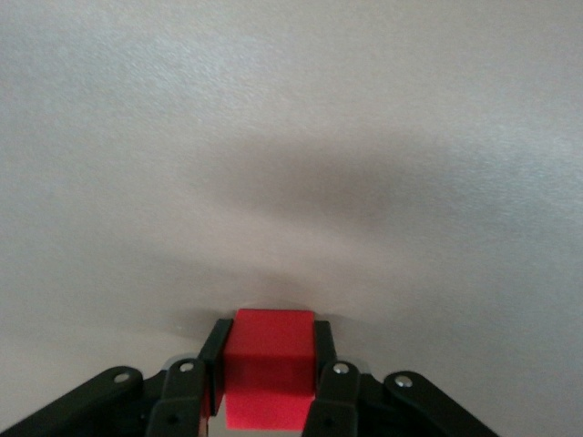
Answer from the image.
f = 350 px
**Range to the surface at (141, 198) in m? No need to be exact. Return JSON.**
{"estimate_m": 0.15}

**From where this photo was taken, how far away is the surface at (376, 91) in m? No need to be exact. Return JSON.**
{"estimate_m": 0.13}

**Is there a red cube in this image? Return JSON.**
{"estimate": true}

